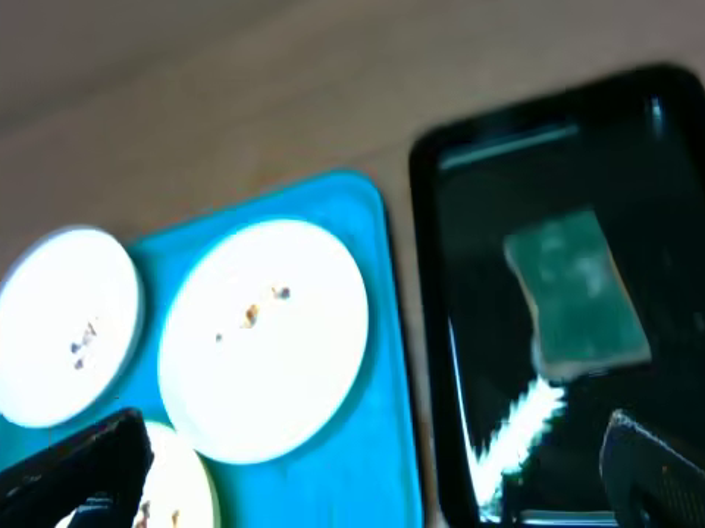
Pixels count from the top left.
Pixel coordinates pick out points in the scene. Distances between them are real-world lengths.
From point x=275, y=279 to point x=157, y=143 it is 0.275m.
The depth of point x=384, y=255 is 0.362m.
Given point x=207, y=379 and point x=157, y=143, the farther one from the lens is point x=157, y=143.
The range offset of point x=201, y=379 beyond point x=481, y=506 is 0.117m.
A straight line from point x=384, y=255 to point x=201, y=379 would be 0.179m long.
